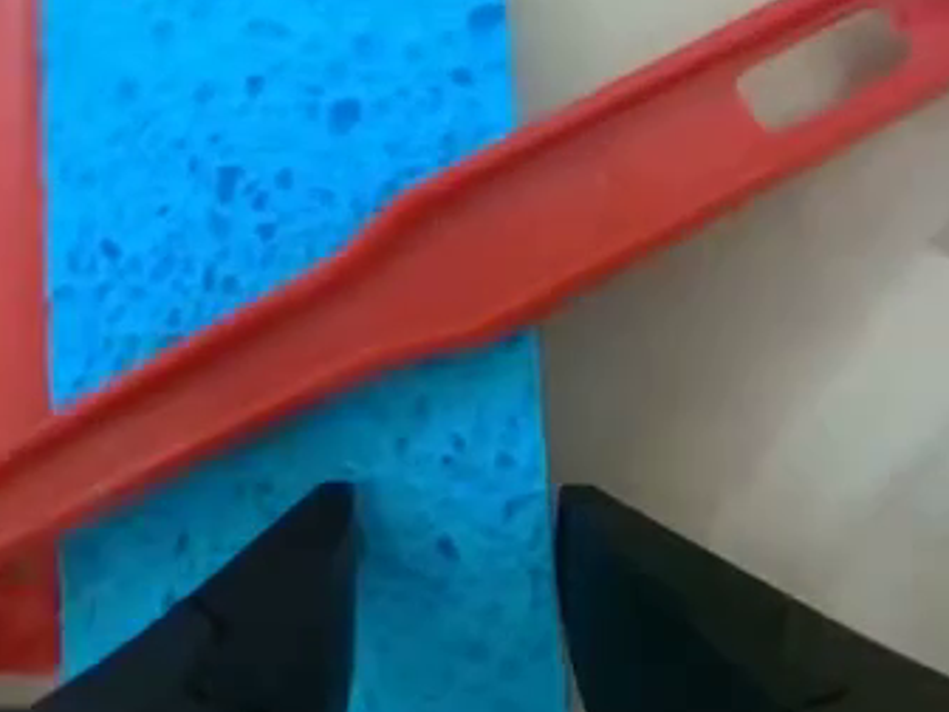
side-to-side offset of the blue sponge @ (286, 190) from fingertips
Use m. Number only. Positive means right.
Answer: -0.021
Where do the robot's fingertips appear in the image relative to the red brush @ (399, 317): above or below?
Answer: below
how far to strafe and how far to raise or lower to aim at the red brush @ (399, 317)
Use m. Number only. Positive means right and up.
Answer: [-0.007, 0.024]
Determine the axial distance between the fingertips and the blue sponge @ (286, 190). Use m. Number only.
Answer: 0.017
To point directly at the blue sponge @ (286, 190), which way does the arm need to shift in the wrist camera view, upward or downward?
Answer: up
